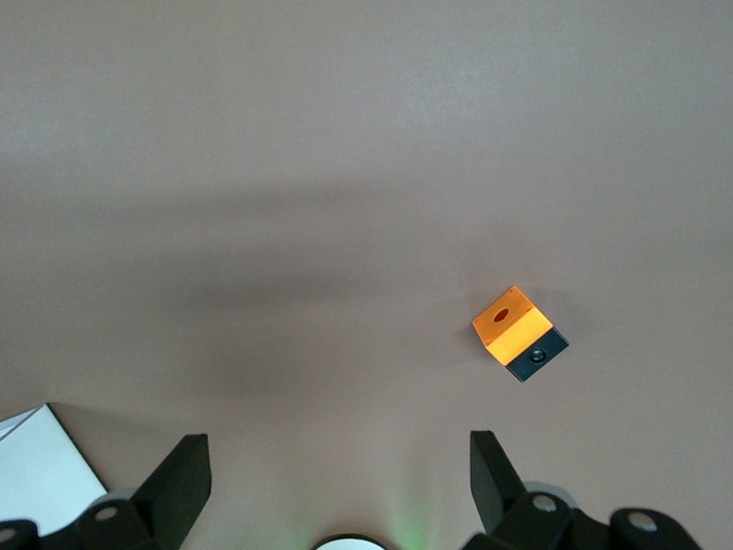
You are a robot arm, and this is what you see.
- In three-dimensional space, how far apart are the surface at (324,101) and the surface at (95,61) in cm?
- 25.0 cm
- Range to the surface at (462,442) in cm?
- 62.0 cm
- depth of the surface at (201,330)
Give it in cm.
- 57.0 cm
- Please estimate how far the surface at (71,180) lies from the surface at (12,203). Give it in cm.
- 8.1 cm
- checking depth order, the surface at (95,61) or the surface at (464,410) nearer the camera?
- the surface at (95,61)
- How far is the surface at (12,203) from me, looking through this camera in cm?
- 52.1 cm
